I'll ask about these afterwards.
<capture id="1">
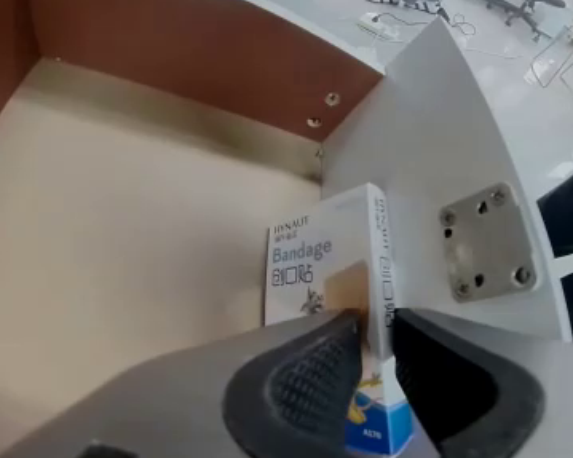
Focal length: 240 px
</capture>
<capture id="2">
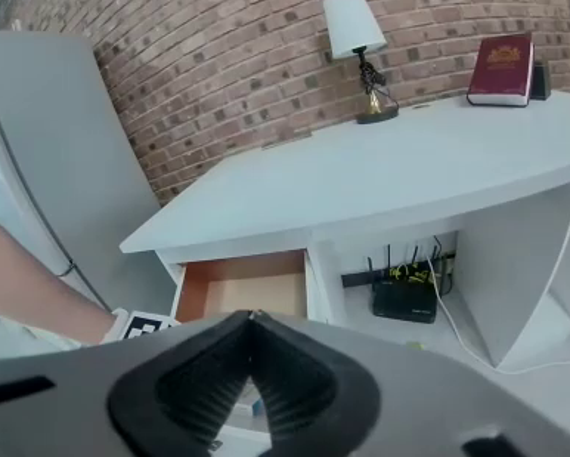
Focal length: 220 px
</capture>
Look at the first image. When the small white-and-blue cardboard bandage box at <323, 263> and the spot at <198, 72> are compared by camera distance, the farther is the spot at <198, 72>.
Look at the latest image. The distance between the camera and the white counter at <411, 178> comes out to 27.8 cm.
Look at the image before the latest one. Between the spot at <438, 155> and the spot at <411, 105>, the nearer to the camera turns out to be the spot at <438, 155>.
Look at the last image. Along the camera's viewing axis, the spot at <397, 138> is 42.2 cm out.
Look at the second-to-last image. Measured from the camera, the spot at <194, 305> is 15.6 cm away.
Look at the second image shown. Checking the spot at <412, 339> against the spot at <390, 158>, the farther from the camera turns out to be the spot at <412, 339>.
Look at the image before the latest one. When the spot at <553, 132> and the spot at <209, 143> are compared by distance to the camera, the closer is the spot at <209, 143>.
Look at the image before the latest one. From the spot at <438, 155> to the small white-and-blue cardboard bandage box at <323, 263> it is 8.3 cm.
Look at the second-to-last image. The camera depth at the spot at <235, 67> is 15.1 cm.
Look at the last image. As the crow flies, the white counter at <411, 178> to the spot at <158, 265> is 95.4 cm.
